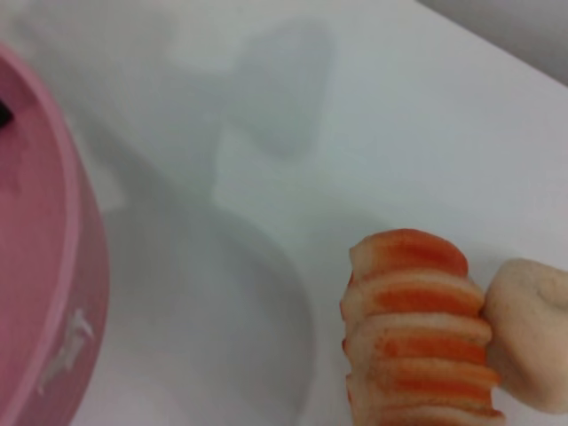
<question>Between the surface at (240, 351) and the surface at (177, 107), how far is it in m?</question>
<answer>0.148</answer>
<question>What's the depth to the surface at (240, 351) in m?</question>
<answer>0.239</answer>
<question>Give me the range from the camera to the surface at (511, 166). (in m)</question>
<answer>0.287</answer>
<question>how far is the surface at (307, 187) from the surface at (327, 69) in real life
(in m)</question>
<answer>0.085</answer>
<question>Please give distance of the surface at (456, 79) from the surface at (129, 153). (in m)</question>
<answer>0.193</answer>
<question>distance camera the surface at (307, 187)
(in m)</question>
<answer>0.282</answer>
